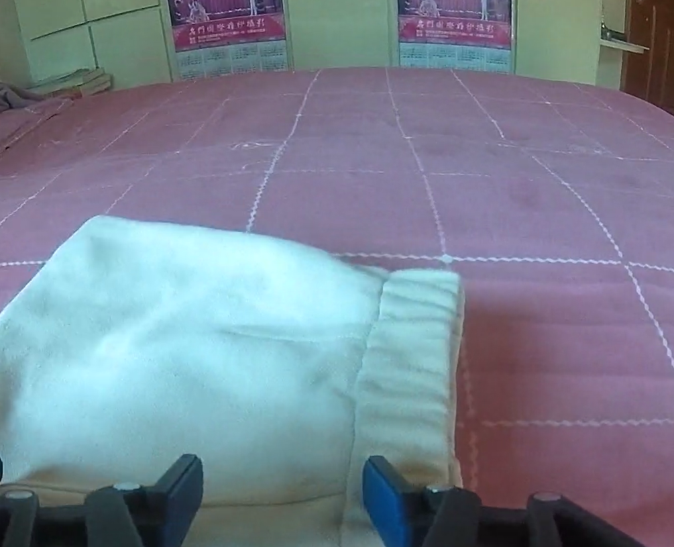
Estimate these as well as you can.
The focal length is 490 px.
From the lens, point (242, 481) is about 169mm away.
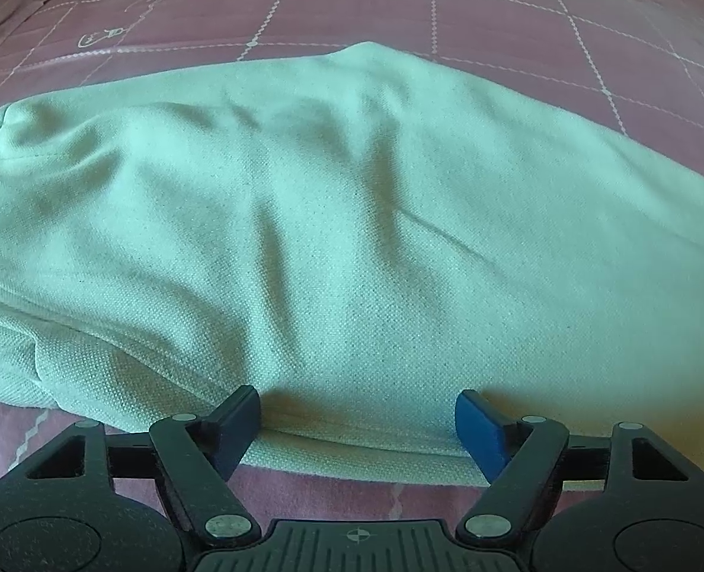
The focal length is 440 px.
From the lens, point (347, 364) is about 162mm away.
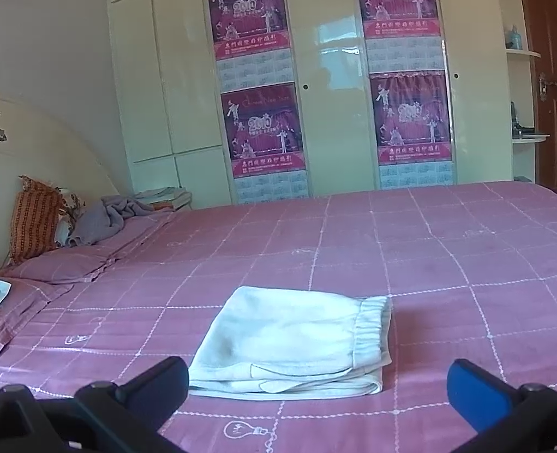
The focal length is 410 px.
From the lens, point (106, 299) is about 899mm away.
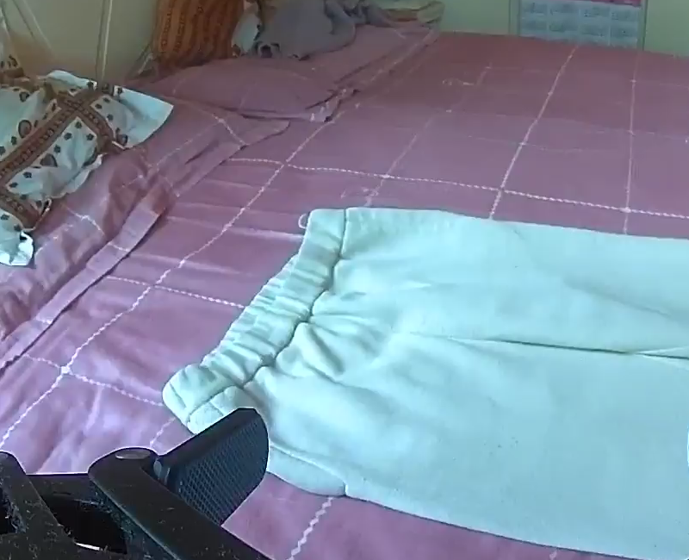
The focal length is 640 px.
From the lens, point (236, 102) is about 1030mm away.
